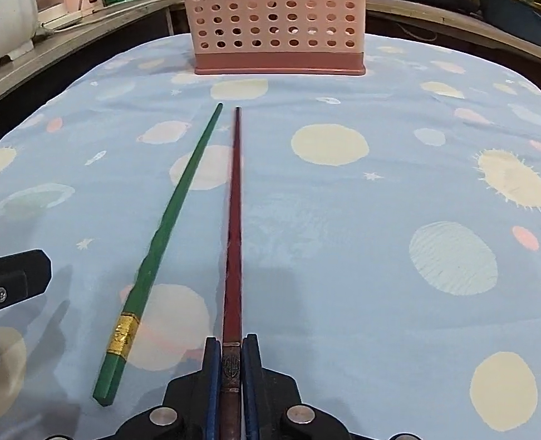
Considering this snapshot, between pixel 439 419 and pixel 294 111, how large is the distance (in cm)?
23.0

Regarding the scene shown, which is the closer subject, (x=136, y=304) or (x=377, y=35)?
(x=136, y=304)

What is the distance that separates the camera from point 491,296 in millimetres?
136

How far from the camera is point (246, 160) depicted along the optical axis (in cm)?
21.6

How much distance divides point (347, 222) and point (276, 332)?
0.231ft

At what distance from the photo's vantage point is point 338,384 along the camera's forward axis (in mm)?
113

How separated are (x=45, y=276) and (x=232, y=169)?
0.12 meters

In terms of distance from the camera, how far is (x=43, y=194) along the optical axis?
0.694ft

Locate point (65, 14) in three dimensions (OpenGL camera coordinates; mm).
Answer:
(-424, 472, -561)

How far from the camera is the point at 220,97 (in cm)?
29.1

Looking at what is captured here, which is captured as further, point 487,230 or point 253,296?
point 487,230

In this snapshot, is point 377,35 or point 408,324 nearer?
point 408,324

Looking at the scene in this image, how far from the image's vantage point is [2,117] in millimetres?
346

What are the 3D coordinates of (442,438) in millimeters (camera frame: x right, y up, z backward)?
(65, -74, -94)

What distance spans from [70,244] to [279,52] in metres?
0.27

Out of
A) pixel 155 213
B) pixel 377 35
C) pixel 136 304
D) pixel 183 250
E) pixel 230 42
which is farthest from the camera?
pixel 377 35

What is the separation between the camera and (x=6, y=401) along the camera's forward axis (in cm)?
10.3

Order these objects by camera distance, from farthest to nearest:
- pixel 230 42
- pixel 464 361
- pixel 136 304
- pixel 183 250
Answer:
pixel 230 42 > pixel 183 250 > pixel 136 304 > pixel 464 361

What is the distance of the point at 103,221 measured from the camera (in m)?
0.18

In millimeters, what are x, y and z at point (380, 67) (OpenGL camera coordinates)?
(126, 175, -351)

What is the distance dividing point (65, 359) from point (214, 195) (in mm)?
117

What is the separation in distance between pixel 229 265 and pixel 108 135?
0.18 metres

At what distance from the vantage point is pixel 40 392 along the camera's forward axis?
4.24 inches
